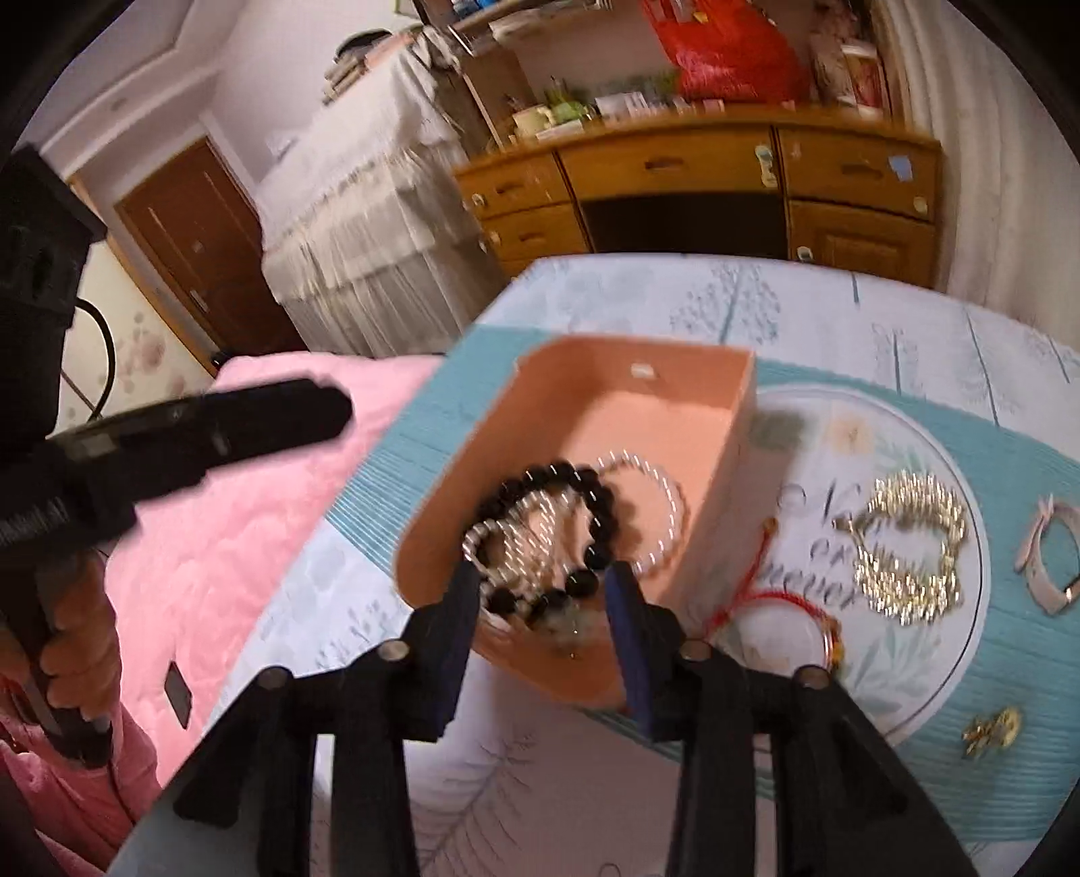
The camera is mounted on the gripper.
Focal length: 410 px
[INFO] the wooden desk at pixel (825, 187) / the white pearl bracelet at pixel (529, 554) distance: 84 cm
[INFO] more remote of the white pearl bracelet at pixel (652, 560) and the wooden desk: the wooden desk
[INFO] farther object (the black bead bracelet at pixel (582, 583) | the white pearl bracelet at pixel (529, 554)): the white pearl bracelet
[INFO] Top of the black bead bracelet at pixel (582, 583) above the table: 2 cm
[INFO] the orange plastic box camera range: 23 cm
